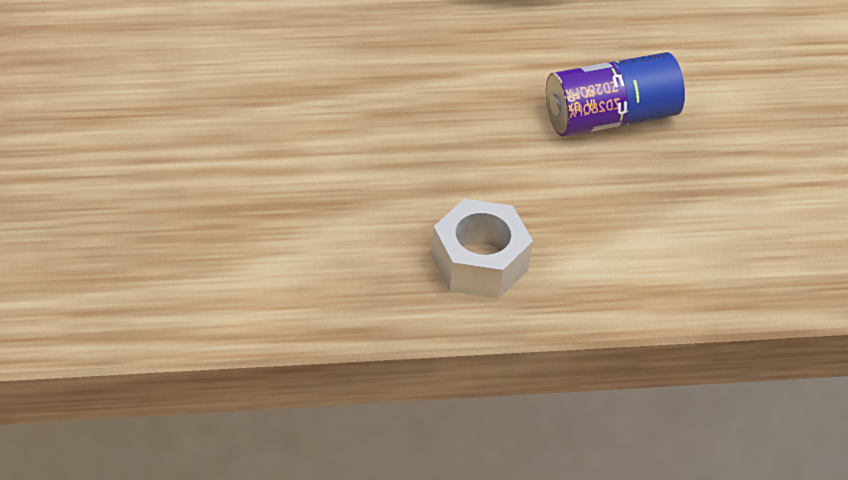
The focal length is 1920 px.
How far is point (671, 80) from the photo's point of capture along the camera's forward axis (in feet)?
2.50

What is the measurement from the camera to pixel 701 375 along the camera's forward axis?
72.2cm

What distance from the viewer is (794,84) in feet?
2.62

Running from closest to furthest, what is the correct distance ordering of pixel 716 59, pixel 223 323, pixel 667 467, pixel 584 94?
pixel 223 323 < pixel 584 94 < pixel 716 59 < pixel 667 467

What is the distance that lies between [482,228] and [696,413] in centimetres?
75.9

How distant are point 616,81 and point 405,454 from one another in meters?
0.69

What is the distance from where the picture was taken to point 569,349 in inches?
27.55

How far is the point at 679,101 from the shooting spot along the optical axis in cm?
76.4

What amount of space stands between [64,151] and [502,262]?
18.0cm

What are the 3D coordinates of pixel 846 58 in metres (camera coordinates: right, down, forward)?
(0.179, -0.077, 0.811)

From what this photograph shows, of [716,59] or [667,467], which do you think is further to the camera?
[667,467]

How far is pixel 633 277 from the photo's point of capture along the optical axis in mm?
722

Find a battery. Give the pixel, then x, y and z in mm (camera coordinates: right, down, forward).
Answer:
(615,94), at (75, -57, 755)

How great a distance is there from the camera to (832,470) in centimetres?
142.0

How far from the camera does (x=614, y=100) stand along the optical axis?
29.73 inches

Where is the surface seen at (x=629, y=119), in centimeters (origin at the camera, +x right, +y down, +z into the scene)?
(8.2, -4.8, 76.3)

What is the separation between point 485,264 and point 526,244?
0.02 metres
